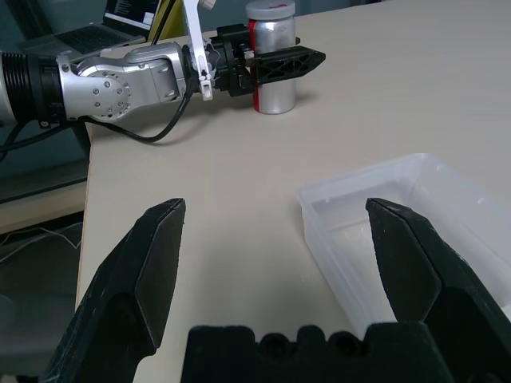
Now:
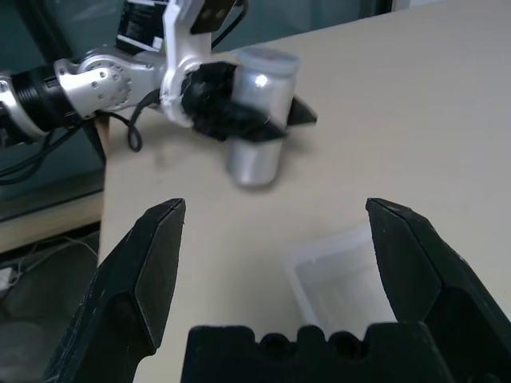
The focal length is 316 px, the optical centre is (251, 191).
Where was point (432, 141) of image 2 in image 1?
[434, 110]
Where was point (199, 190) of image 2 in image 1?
[194, 153]
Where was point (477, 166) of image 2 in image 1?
[482, 131]
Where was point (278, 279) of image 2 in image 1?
[284, 233]
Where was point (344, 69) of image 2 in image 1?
[340, 50]
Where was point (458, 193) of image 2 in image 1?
[465, 154]
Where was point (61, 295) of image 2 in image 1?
[36, 288]
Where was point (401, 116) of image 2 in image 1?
[400, 89]
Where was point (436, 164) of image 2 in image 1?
[440, 130]
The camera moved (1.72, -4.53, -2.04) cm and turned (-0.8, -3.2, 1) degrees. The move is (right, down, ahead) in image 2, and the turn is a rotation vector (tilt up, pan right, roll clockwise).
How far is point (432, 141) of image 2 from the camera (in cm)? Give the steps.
Match in image 1: (434, 110)
Lens distortion: small
With the camera's turn undone = (434, 110) rotated by (0.8, 3.2, -1) degrees = (458, 99)
Disparity in y = 99 - 141 = -42 px
Pixels from centre = 99 - 191 = -92 px
Depth = (focal length * move down - pixels from centre * move ahead) / disparity = (316 * (-4.53) - (-92) * (-2.04)) / (-42) = (-1431.48 - 187.68) / (-42) = -1619.16 / (-42) = 38.6 cm
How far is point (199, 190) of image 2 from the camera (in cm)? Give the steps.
Match in image 1: (194, 153)
Lens distortion: small
With the camera's turn undone = (194, 153) rotated by (0.8, 3.2, -1) degrees = (211, 150)
Disparity in y = 150 - 190 = -40 px
Pixels from centre = 150 - 191 = -41 px
Depth = (focal length * move down - pixels from centre * move ahead) / disparity = (316 * (-4.53) - (-41) * (-2.04)) / (-40) = (-1431.48 - 83.64) / (-40) = -1515.12 / (-40) = 37.9 cm
